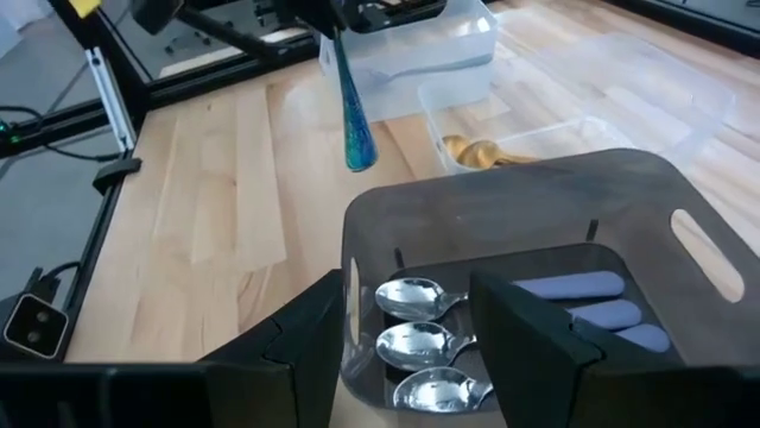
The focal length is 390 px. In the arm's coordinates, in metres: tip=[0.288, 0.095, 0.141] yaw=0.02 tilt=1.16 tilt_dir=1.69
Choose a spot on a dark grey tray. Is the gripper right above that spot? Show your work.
Dark grey tray: pixel (521, 195)
Where the gripper would land: below the image
Error right in the image: about 0.067 m
Error up in the image: about 0.131 m
Image right, in the arm's axes = (cos(yaw), sin(yaw)) = (cos(0.02), sin(0.02)) = (1.000, 0.020)
Image up, in the arm's axes = (-sin(yaw), cos(yaw)) = (-0.020, 1.000)
Move = error right * image right + error up * image up = 0.067 * (1.000, 0.020) + 0.131 * (-0.020, 1.000) = (0.064, 0.132) m
Goal = tip + move = (0.288, 0.095) + (0.064, 0.132) = (0.352, 0.227) m
Distance to move = sqrt(0.064^2 + 0.132^2) = 0.147 m
Lined up (within 0.02 m)? 0.147 >= 0.02, so no
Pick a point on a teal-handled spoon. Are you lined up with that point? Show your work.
Teal-handled spoon: pixel (352, 113)
Where the gripper would land: below the image
Error right in the image: about -0.033 m
Error up in the image: about 0.147 m
Image right, in the arm's axes = (cos(yaw), sin(yaw)) = (cos(0.02), sin(0.02)) = (1.000, 0.020)
Image up, in the arm's axes = (-sin(yaw), cos(yaw)) = (-0.020, 1.000)
Move = error right * image right + error up * image up = -0.033 * (1.000, 0.020) + 0.147 * (-0.020, 1.000) = (-0.036, 0.146) m
Goal = tip + move = (0.288, 0.095) + (-0.036, 0.146) = (0.252, 0.241) m
Distance to move = sqrt((-0.036)^2 + 0.146^2) = 0.150 m
Lined up (within 0.02 m)? 0.150 >= 0.02, so no
